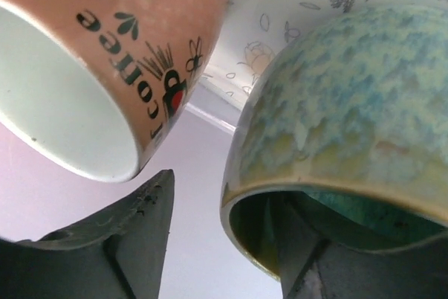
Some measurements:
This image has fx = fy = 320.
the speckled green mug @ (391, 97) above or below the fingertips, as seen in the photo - above
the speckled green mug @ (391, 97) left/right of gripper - right
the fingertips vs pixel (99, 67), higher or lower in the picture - lower
